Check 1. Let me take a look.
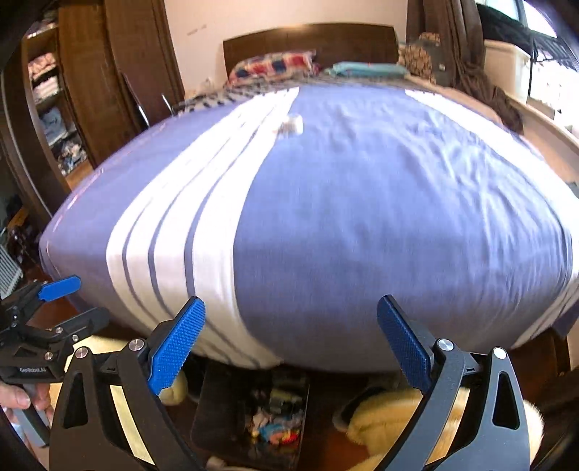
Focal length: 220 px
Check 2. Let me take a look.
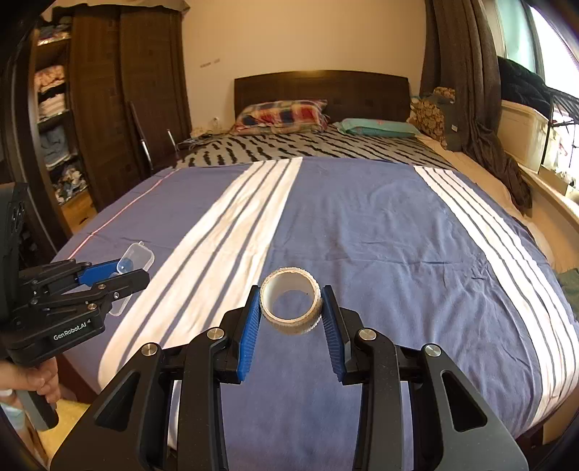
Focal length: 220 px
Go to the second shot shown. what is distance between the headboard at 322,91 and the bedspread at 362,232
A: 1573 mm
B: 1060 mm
A
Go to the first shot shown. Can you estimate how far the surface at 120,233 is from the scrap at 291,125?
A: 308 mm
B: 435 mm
A
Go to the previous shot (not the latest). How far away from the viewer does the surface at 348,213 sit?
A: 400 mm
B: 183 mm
B
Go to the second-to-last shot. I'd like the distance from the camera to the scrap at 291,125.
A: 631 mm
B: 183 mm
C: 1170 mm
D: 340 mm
D
